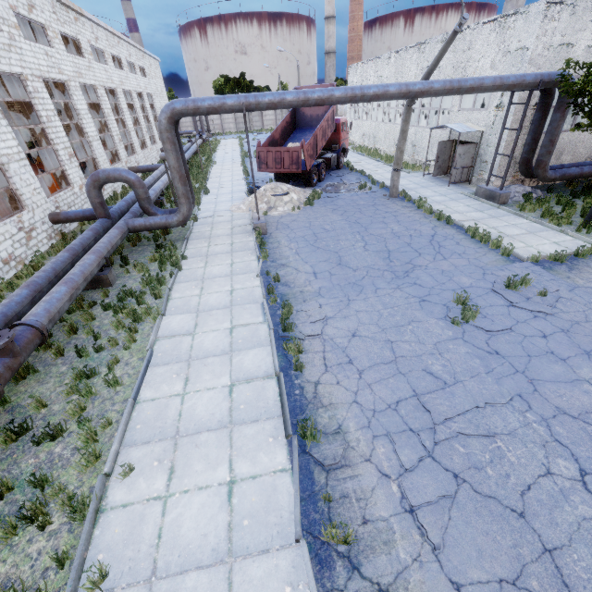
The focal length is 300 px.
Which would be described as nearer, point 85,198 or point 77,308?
point 77,308

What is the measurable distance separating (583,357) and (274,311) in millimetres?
7276

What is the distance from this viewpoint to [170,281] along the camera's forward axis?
1020 cm

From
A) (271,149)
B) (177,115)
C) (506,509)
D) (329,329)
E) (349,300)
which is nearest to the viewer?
(506,509)

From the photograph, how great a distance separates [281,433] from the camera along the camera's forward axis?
543 cm

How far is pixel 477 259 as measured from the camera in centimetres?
1040

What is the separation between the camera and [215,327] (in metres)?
8.14

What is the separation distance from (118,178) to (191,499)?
12.6 meters

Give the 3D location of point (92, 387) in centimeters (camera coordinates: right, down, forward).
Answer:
(-456, 205, 664)

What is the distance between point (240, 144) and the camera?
4266cm

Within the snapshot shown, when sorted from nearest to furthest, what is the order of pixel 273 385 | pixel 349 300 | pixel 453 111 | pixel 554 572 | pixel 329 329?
pixel 554 572 → pixel 273 385 → pixel 329 329 → pixel 349 300 → pixel 453 111

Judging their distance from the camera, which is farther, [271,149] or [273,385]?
[271,149]

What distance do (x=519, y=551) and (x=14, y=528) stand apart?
7.09 metres

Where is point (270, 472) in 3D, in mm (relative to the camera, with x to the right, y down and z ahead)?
(-419, 2900, 4871)

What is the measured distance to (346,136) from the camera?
2398 centimetres

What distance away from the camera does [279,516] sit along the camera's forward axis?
434cm

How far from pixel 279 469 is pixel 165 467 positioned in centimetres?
197

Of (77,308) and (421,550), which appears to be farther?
(77,308)

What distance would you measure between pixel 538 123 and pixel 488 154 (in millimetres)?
2651

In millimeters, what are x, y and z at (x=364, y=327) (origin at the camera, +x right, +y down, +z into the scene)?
(1801, 834, 7734)

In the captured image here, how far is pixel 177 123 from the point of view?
11.8 m

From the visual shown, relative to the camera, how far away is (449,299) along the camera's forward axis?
855 centimetres

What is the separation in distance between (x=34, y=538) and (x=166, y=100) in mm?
53350
